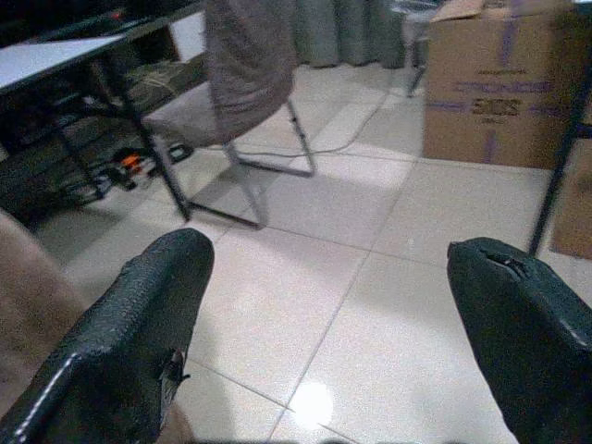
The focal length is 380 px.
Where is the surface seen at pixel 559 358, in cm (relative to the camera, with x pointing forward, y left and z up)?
(6.2, -4.3, -2.2)

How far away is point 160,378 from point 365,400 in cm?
88.4

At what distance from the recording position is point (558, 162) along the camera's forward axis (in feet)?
2.398

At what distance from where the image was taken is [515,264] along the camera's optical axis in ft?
0.258

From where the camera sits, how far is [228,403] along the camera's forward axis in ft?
2.972

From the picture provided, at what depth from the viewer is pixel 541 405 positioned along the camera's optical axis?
0.067 m

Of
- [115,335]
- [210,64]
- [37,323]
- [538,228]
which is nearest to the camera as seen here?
[115,335]

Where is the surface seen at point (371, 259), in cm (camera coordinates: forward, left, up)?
(115.9, -22.5, -11.3)

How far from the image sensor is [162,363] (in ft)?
0.233

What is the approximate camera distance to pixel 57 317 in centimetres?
54.9

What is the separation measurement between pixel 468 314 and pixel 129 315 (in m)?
0.076

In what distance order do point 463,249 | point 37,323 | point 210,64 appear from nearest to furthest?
point 463,249 < point 37,323 < point 210,64

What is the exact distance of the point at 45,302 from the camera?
1.770 ft

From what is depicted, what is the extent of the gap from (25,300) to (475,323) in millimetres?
619

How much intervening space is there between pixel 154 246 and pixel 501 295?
0.250 feet

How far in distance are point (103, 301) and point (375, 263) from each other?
3.665ft

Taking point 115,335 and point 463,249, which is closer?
point 115,335

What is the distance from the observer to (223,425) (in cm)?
87.0

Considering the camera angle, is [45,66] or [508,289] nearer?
[508,289]

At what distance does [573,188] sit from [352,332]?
0.645 metres

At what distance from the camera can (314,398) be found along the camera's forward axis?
0.878 metres

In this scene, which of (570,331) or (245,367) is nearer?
(570,331)

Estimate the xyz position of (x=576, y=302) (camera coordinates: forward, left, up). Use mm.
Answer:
(68, -50, -14)
